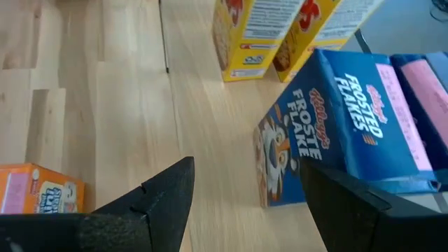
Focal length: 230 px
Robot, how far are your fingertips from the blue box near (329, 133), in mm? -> Approximately 39 mm.
